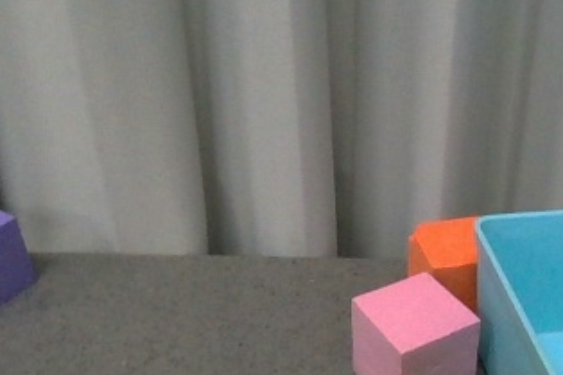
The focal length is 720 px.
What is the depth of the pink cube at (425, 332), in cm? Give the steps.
Real size ≈ 7.9 cm
Edge pixels: (354, 332), (479, 332)
Size in pixels = 479 - 354 = 125 px
Distance = focal length · real size / size in pixels = 720 · 7.9 / 125 = 45.5 cm
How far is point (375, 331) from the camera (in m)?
0.432
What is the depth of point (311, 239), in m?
0.608
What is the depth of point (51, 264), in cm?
60.1
